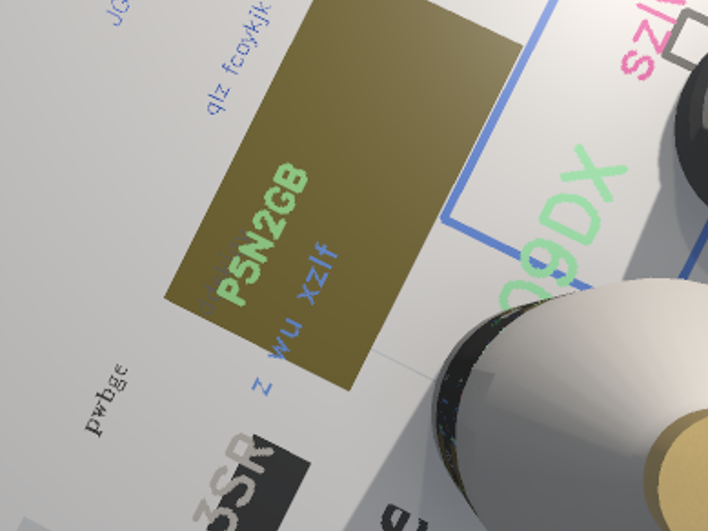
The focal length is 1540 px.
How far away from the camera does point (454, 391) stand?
1.618ft

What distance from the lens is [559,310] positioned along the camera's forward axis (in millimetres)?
380

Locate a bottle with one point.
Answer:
(645,453)

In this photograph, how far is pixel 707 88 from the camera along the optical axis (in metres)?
0.584

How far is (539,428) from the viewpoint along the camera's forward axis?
35.8 cm

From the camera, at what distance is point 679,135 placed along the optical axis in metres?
0.605

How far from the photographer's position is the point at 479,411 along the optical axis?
1.264 feet

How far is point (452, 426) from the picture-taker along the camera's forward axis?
1.557ft
